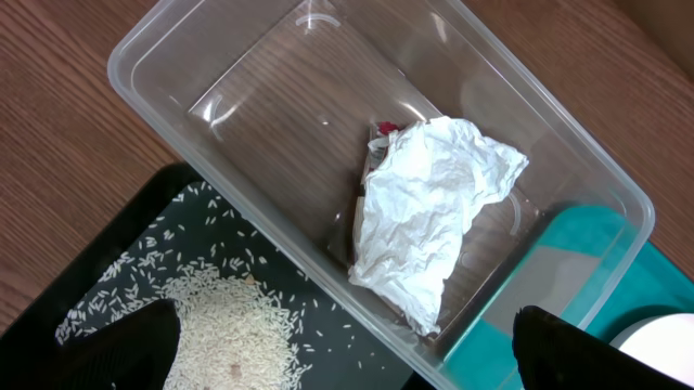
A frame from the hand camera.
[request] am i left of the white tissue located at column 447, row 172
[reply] Yep.
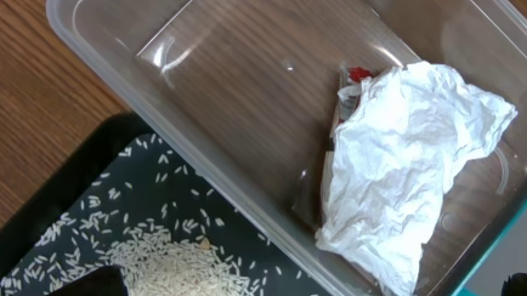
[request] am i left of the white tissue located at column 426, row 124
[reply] Yep.
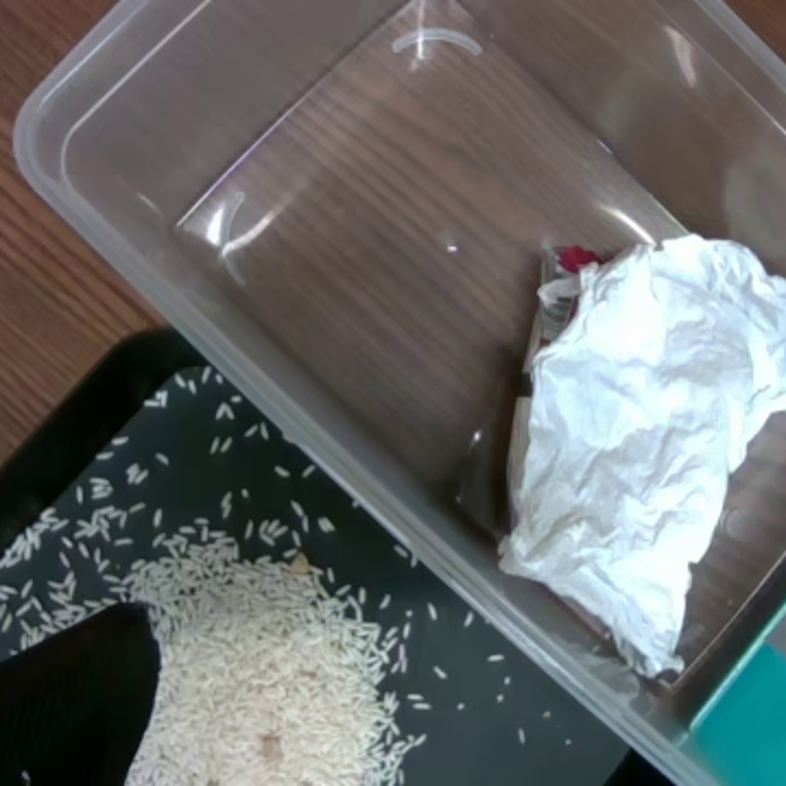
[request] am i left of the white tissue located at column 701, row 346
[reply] Yep.
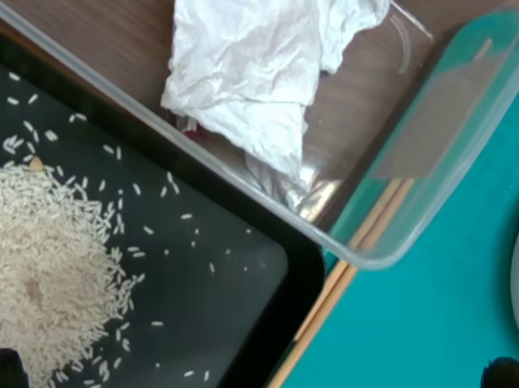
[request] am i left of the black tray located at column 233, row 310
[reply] Nope.
